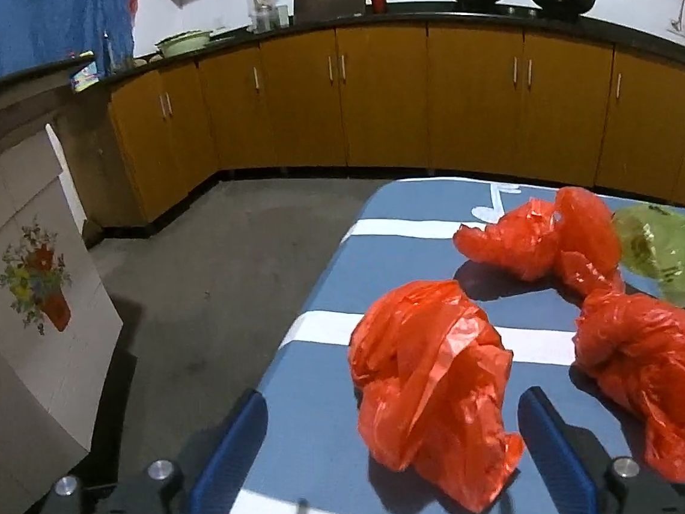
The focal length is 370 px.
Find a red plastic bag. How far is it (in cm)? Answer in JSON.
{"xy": [428, 357], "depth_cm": 12.3}
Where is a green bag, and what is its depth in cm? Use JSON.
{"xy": [668, 246], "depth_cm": 18.1}
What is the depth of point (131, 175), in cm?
120.1
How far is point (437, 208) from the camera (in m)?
0.357
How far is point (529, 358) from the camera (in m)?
0.207
